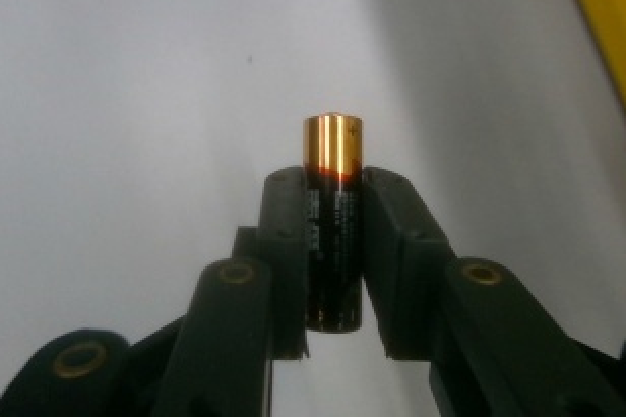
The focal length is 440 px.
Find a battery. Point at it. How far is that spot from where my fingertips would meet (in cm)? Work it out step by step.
Where the fingertips would meet: pixel (326, 198), depth ≈ 11.2 cm
Battery: pixel (330, 224), depth ≈ 9.3 cm
Ahead = object depth - fingertip depth = 9.3 - 11.2 = -1.9 cm
Right of the fingertips ≈ -0.1 cm
Down from the fingertips ≈ 0.4 cm
Straight-line distance = √(ahead² + right² + down²) = √((-1.9)² + (-0.1)² + 0.4²) = 1.9 cm
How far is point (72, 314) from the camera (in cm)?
15.5
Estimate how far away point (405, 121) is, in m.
0.18
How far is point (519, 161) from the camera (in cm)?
18.4
